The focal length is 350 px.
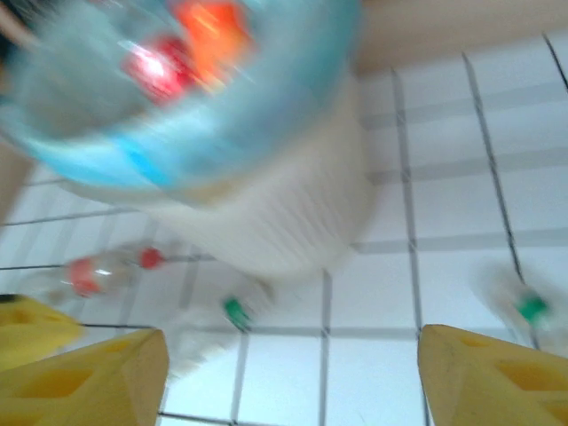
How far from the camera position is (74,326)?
0.211 m

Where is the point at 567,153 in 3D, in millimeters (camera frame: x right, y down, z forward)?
(324, -73, 396)

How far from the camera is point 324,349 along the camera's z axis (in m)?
0.386

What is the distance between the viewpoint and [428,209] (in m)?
0.422

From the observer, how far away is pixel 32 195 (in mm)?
754

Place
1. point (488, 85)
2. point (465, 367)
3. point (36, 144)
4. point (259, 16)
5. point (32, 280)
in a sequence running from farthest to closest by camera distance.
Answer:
point (32, 280) > point (488, 85) > point (259, 16) > point (36, 144) > point (465, 367)

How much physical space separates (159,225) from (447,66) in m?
0.512

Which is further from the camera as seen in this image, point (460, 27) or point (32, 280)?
point (32, 280)

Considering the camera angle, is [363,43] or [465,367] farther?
[363,43]

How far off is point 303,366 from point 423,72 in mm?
455

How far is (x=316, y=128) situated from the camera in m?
0.233

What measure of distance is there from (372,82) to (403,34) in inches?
3.26

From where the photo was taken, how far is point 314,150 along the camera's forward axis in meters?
0.253

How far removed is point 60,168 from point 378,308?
0.325 metres

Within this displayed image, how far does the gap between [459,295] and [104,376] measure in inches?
14.68

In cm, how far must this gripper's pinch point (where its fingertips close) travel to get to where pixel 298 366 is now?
32.1

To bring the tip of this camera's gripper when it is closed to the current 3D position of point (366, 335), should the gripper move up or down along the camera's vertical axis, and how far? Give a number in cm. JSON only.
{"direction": "down", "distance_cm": 9.4}

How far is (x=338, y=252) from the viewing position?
397 millimetres

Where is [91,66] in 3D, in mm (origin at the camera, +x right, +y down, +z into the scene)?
(-178, -139, 321)

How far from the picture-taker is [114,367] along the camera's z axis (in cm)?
6.9

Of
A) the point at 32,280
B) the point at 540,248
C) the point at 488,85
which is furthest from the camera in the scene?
the point at 32,280

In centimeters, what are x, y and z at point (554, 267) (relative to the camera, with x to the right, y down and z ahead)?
(26.9, 5.1, 34.5)

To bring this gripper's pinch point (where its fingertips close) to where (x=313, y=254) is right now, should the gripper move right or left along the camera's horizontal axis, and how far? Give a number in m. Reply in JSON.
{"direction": "right", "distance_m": 0.029}

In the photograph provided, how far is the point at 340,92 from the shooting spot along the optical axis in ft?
0.777

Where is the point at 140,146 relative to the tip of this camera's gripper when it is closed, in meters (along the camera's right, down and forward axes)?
(-0.078, -0.072, 0.092)

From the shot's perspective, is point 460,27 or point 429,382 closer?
point 429,382

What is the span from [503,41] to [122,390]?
2.110ft
